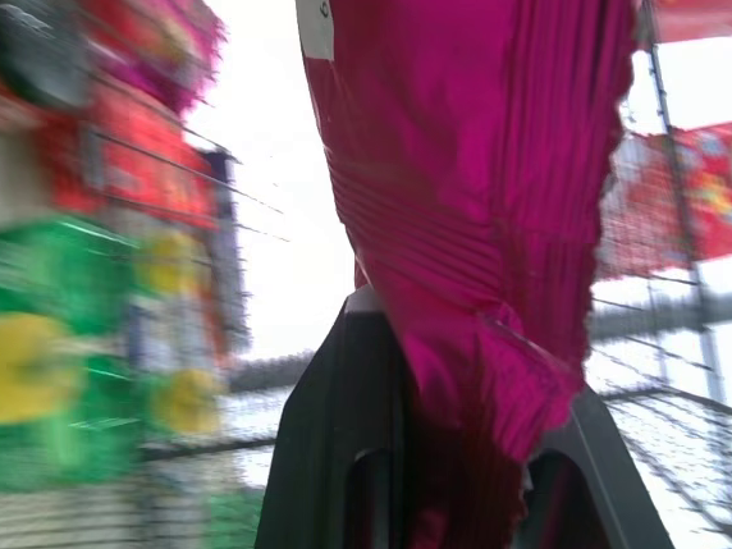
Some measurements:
How far do you reckon point x=457, y=429 is from point x=593, y=426, in cm? No need to be exact. Tell me briefly.
I get 2 cm.
What's the depth to point x=457, y=429, in cm? No need to be exact. Tell me briefly.
6 cm, roughly.
Range to point x=449, y=465, in cm? No need to be exact. Tell me briefly.
6 cm, roughly.
depth from camera for point x=486, y=76
Report lengths in cm. No need to be exact. Tell me briefly.
It's roughly 6 cm from the lens.
depth from camera for point x=508, y=160
Report lengths in cm. No need to be exact. Tell me briefly.
6 cm from the camera.
